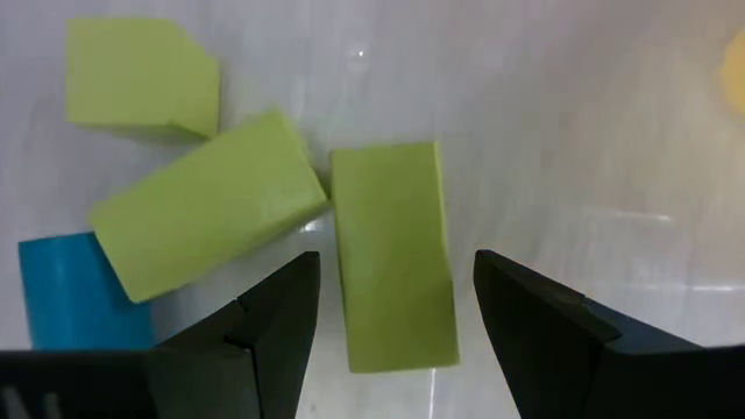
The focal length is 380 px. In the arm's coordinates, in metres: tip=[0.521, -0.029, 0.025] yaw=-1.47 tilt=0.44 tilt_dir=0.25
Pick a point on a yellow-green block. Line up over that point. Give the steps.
Yellow-green block: pixel (391, 256)
Where the gripper would land: (407, 272)
Gap right in the picture ≈ -0.005 m
Gap up in the picture ≈ 0.004 m
Picture right, in the arm's axes = (cos(yaw), sin(yaw)) = (cos(-1.47), sin(-1.47)) = (0.101, -0.995)
Picture up, in the arm's axes = (-sin(yaw), cos(yaw)) = (0.995, 0.101)
Move = gap right · picture right + gap up · picture up = -0.005 · (0.101, -0.995) + 0.004 · (0.995, 0.101) = (0.003, 0.005) m
Goal = tip + move = (0.521, -0.029) + (0.003, 0.005) = (0.524, -0.024) m
Distance to move = √(0.003² + 0.005²) = 0.006 m
Lined up already (within 0.02 m)? 0.006 < 0.02, so yes
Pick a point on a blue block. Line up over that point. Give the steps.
Blue block: pixel (76, 290)
Where the gripper would land: (407, 272)
Gap right in the picture ≈ -0.093 m
Gap up in the picture ≈ -0.006 m
Picture right, in the arm's axes = (cos(yaw), sin(yaw)) = (cos(-1.47), sin(-1.47)) = (0.101, -0.995)
Picture up, in the arm's axes = (-sin(yaw), cos(yaw)) = (0.995, 0.101)
Move = gap right · picture right + gap up · picture up = -0.093 · (0.101, -0.995) + (-0.006) · (0.995, 0.101) = (-0.015, 0.092) m
Goal = tip + move = (0.521, -0.029) + (-0.015, 0.092) = (0.506, 0.063) m
Distance to move = √((-0.015)² + 0.092²) = 0.093 m
Lined up already (within 0.02 m)? 0.093 ≥ 0.02, so no
